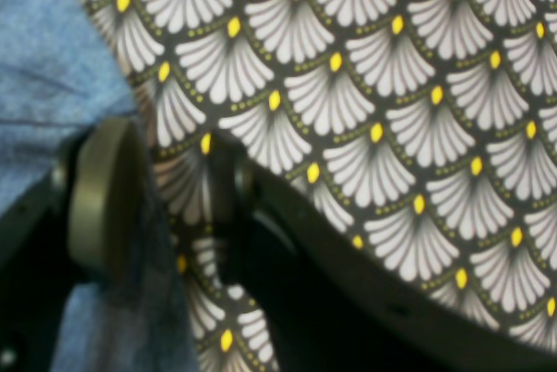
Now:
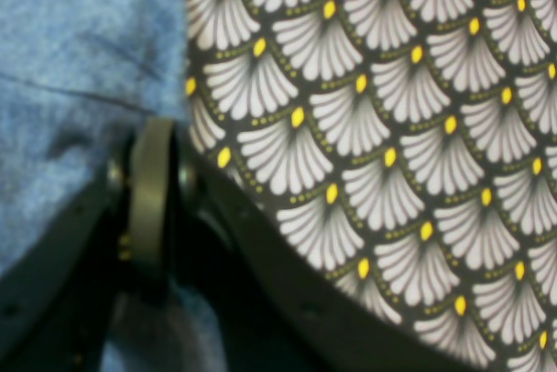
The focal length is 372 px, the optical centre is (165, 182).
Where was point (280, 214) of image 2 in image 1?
hidden
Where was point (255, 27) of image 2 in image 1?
[161, 49]
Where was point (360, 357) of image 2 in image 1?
on the gripper
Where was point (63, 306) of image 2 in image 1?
on the gripper
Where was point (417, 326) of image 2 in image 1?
hidden
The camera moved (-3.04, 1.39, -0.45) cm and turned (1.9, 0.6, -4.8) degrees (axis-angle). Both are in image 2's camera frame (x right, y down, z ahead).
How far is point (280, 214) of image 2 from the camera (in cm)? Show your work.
In image 1: hidden, so can't triangulate
Depth ≈ 12.6 cm
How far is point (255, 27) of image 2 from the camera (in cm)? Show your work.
In image 1: (161, 49)
Lens distortion: small
With the camera's turn undone = (161, 49) rotated by (-1.9, -0.6, 4.8) degrees = (168, 63)
Parallax in x = 168 - 255 = -87 px
Pixels from centre = 168 - 165 = 3 px
Depth = (focal length × move right - pixels from centre × move ahead) / parallax = (372 × (-3.04) - 3 × (-0.45)) / (-87) = (-1130.88 - (-1.35)) / (-87) = -1129.53 / (-87) = 13.0 cm
